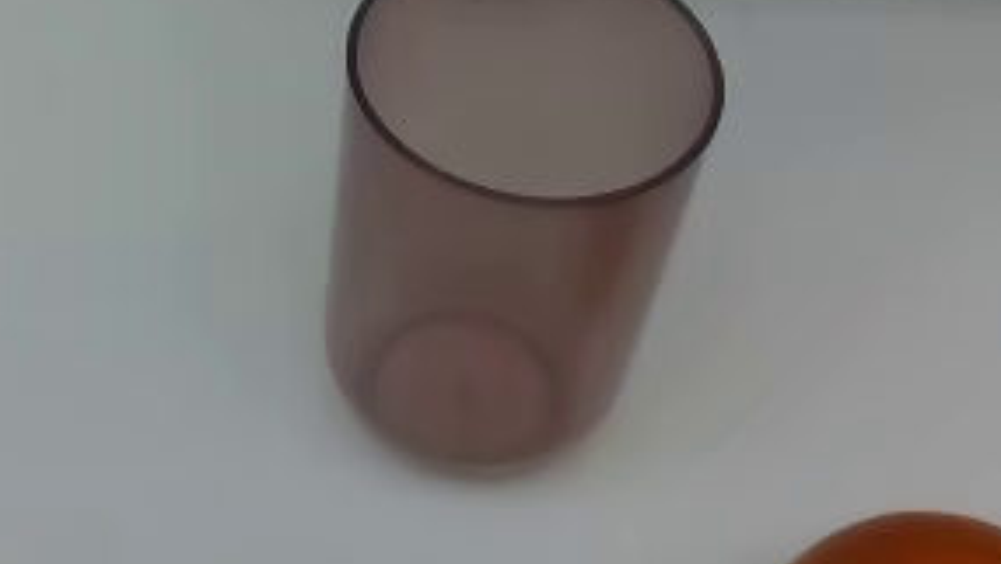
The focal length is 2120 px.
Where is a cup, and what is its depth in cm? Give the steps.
Pixel: (519, 211)
Opposite edges: (337, 198), (679, 222)
Apparent span = √((679 - 337)² + (222 - 198)²) = 343 px
Real span ≈ 6.5 cm
Distance = focal length × real span / apparent span = 2120 × 6.5 / 343 = 40.2 cm
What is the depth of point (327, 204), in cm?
50.8
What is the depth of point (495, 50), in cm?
43.2
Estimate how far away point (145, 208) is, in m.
0.505
